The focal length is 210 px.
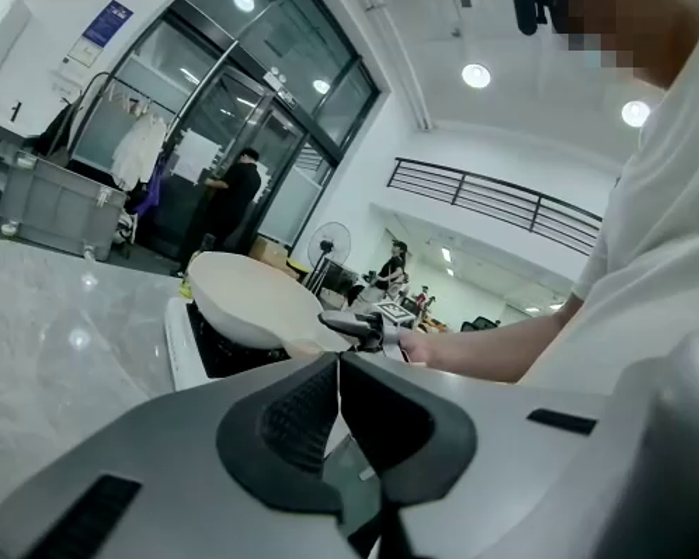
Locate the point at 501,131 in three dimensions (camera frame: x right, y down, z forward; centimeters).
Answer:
(330.3, -301.7, 331.8)

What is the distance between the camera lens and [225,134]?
2.01 m

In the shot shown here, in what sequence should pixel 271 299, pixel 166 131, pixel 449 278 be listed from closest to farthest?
pixel 271 299, pixel 166 131, pixel 449 278

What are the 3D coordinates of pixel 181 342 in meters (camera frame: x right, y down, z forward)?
(-0.291, 0.118, 0.308)

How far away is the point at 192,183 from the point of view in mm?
2018

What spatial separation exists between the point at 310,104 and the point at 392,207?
259.1cm

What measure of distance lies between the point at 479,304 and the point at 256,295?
6.52 metres

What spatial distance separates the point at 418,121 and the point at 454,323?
548.3 centimetres

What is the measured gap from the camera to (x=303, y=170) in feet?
10.71

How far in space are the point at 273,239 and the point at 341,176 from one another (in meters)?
1.69

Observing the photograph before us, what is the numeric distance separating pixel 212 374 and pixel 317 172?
3.90 metres

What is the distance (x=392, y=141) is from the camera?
4115 mm

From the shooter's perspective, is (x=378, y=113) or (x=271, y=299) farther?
(x=378, y=113)

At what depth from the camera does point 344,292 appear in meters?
4.01

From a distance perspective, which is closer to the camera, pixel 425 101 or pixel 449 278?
pixel 425 101

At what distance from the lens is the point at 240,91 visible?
1835mm

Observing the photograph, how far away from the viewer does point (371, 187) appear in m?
4.28

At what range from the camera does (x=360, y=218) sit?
4.47 metres

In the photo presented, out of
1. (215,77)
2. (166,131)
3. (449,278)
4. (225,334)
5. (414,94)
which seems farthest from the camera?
(449,278)

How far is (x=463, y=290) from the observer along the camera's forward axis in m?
5.92

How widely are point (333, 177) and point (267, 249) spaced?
1.89m

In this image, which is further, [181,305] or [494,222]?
[494,222]

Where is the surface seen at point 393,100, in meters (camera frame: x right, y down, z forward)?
(0.999, -3.745, 3.523)
